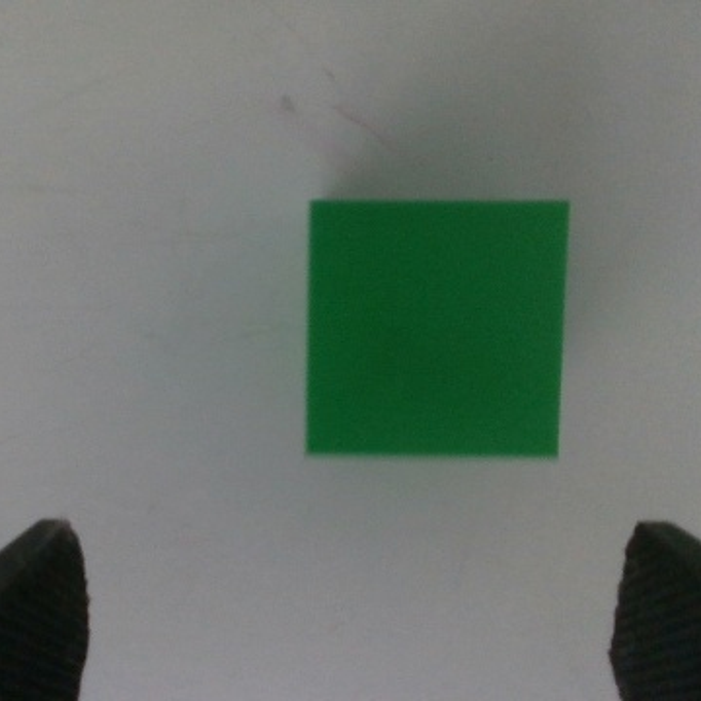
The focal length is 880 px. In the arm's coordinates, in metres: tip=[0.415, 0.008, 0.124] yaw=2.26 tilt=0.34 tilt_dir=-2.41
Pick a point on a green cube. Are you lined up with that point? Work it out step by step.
Green cube: at (435, 273)
Where the gripper would land: (334, 479)
Gap right in the picture ≈ 0.018 m
Gap up in the picture ≈ 0.046 m
Picture right, in the arm's axes = (cos(yaw), sin(yaw)) = (cos(2.26), sin(2.26)) = (-0.636, 0.772)
Picture up, in the arm's axes = (-sin(yaw), cos(yaw)) = (-0.772, -0.636)
Move = gap right * picture right + gap up * picture up = 0.018 * (-0.636, 0.772) + 0.046 * (-0.772, -0.636) = (-0.047, -0.015) m
Goal = tip + move = (0.415, 0.008) + (-0.047, -0.015) = (0.368, -0.007) m
Distance to move = sqrt((-0.047)^2 + (-0.015)^2) = 0.049 m
Lined up (within 0.02 m)? 0.049 >= 0.02, so no
